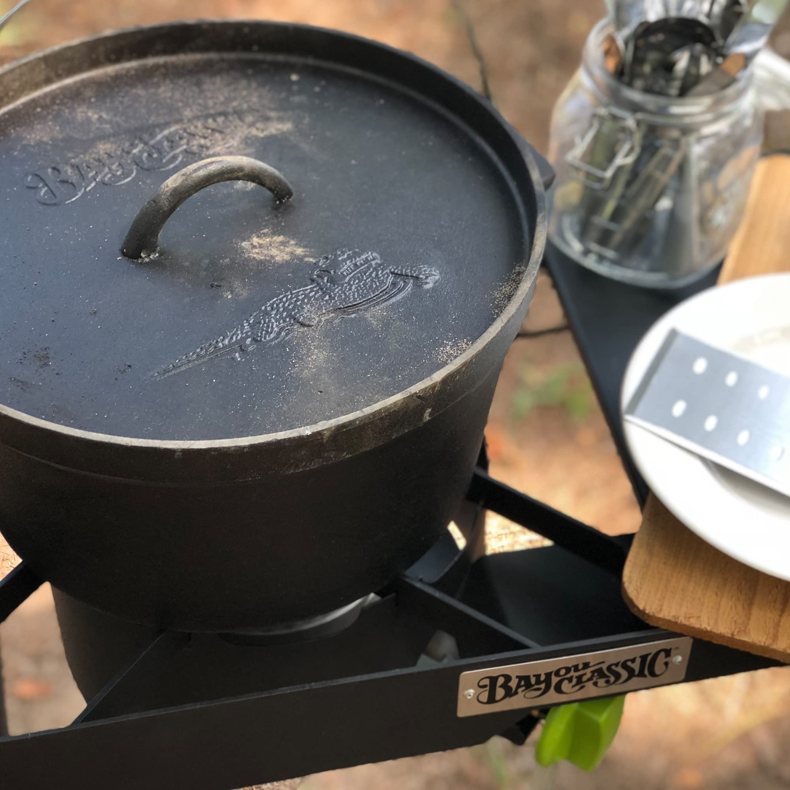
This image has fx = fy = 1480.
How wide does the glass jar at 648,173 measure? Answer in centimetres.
Roughly 12.6 centimetres
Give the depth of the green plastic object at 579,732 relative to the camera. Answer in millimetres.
Roughly 779 millimetres
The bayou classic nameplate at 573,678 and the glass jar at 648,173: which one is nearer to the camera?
The bayou classic nameplate
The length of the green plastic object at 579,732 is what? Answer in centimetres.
Roughly 5.6 centimetres
